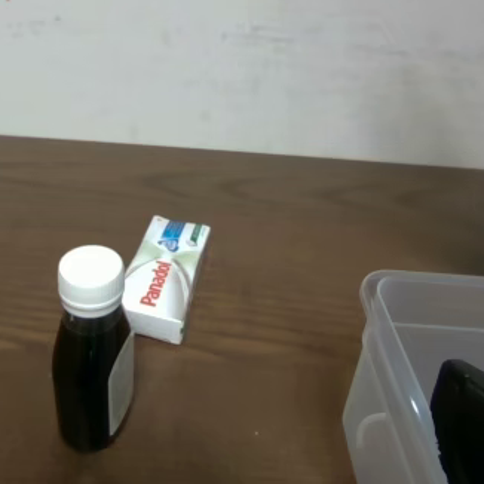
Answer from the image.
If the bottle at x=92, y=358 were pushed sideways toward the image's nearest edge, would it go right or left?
left
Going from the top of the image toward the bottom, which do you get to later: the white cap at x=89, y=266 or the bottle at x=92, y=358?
the bottle
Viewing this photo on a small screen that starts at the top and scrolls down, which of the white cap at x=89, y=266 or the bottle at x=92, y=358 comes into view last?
the bottle
